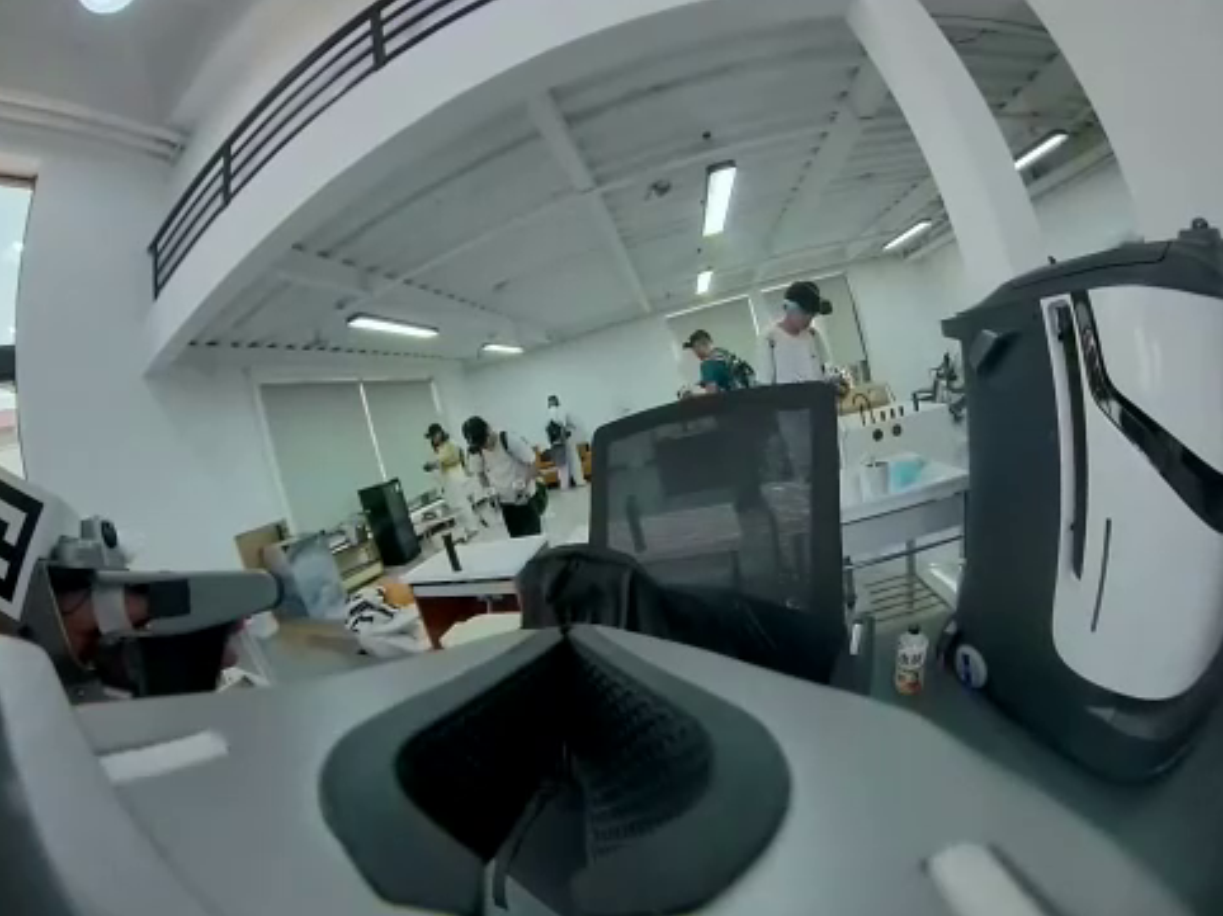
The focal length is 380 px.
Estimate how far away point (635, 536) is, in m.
0.724
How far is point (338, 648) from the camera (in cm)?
221.1
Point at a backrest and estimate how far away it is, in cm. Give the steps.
Pixel: (719, 490)
Endpoints: (715, 397), (715, 589)
Span in pixels = 589 - 397 = 192 px
Actual span: about 33.1 cm
Distance from the camera = focal length * actual span / span in pixels = 380 * 33.1 / 192 = 65.5 cm
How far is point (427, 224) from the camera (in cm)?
248.9
